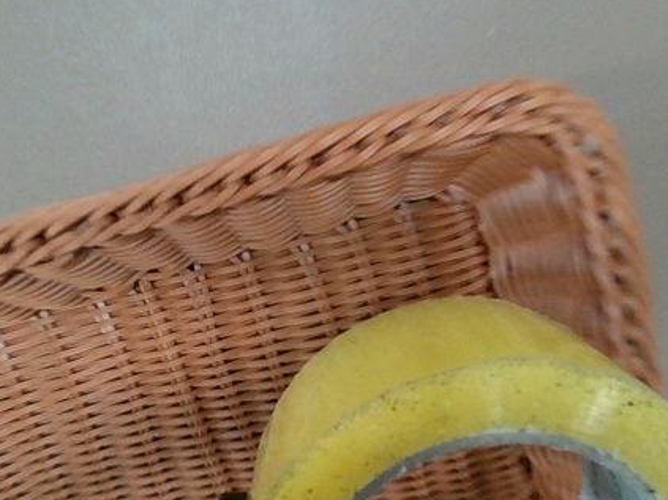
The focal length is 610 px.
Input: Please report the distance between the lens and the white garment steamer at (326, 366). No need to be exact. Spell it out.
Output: not in the image
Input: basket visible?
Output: yes
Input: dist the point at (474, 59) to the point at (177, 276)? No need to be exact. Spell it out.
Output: six inches
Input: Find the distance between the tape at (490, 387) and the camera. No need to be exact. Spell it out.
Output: five inches
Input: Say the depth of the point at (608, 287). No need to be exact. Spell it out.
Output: eight inches
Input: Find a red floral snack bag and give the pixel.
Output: no red floral snack bag visible
